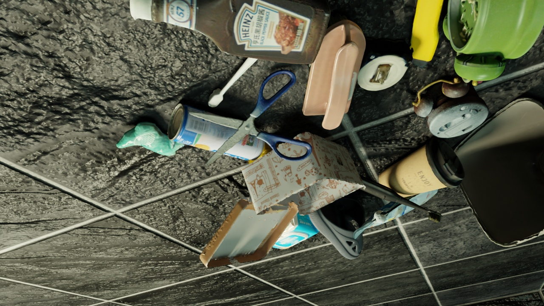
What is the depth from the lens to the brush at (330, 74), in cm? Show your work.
Opposite edges: (351, 21), (322, 127)
True size across the line of sight ≈ 13.5 cm
Size in the image = sqrt((351 - 322)^2 + (127 - 21)^2) = 110 px
Focal length ≈ 390 px
Depth = focal length * true size / size in the image = 390 * 13.5 / 110 = 47.9 cm
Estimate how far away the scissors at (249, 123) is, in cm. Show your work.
Opposite edges: (189, 111), (289, 88)
True size across the line of sight ≈ 13.6 cm
Size in the image = sqrt((289 - 189)^2 + (111 - 88)^2) = 103 px
Depth = focal length * true size / size in the image = 390 * 13.6 / 103 = 51.5 cm
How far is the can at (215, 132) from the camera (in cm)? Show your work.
Opposite edges: (169, 119), (263, 151)
True size across the line of sight ≈ 14.3 cm
Size in the image = sqrt((263 - 169)^2 + (151 - 119)^2) = 99 px
Depth = focal length * true size / size in the image = 390 * 14.3 / 99 = 56.3 cm
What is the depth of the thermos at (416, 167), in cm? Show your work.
Opposite edges: (385, 186), (447, 143)
True size across the line of sight ≈ 13.7 cm
Size in the image = sqrt((447 - 385)^2 + (186 - 143)^2) = 75 px
Depth = focal length * true size / size in the image = 390 * 13.7 / 75 = 71.2 cm
